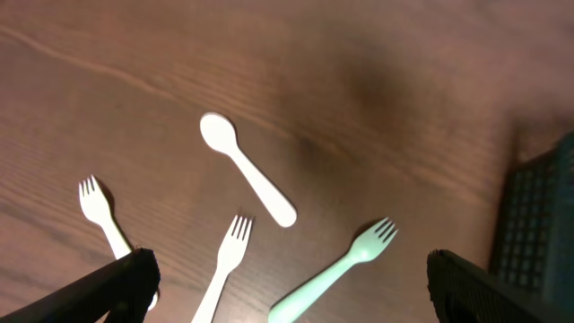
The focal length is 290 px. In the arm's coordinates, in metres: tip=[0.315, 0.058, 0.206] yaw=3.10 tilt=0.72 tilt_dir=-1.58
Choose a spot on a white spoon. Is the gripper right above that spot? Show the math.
White spoon: at (247, 169)
Where the gripper would land: (291, 249)
Error right in the image: about -0.051 m
Error up in the image: about 0.085 m
Image right, in the arm's axes = (cos(yaw), sin(yaw)) = (cos(3.10), sin(3.10)) = (-0.999, 0.042)
Image up, in the arm's axes = (-sin(yaw), cos(yaw)) = (-0.042, -0.999)
Move = error right * image right + error up * image up = -0.051 * (-0.999, 0.042) + 0.085 * (-0.042, -0.999) = (0.047, -0.087) m
Goal = tip + move = (0.315, 0.058) + (0.047, -0.087) = (0.362, -0.029) m
Distance to move = sqrt(0.047^2 + (-0.087)^2) = 0.099 m
Lined up (within 0.02 m)? 0.099 >= 0.02, so no
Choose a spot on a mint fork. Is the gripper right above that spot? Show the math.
Mint fork: at (336, 271)
Where the gripper would land: (291, 249)
Error right in the image: about 0.045 m
Error up in the image: about -0.020 m
Image right, in the arm's axes = (cos(yaw), sin(yaw)) = (cos(3.10), sin(3.10)) = (-0.999, 0.042)
Image up, in the arm's axes = (-sin(yaw), cos(yaw)) = (-0.042, -0.999)
Move = error right * image right + error up * image up = 0.045 * (-0.999, 0.042) + (-0.020) * (-0.042, -0.999) = (-0.044, 0.022) m
Goal = tip + move = (0.315, 0.058) + (-0.044, 0.022) = (0.271, 0.080) m
Distance to move = sqrt((-0.044)^2 + 0.022^2) = 0.049 m
Lined up (within 0.02 m)? 0.049 >= 0.02, so no
